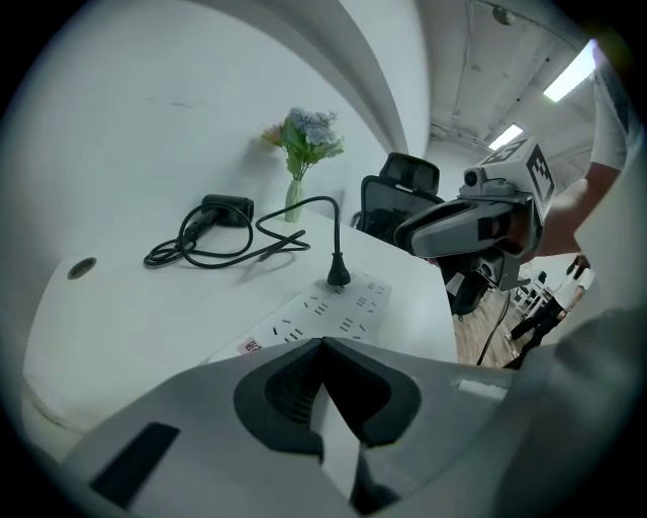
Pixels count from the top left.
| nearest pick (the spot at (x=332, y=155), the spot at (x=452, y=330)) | spot at (x=452, y=330) |
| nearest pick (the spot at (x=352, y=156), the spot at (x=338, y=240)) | spot at (x=338, y=240) |
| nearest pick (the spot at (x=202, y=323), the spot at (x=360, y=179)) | spot at (x=202, y=323) |
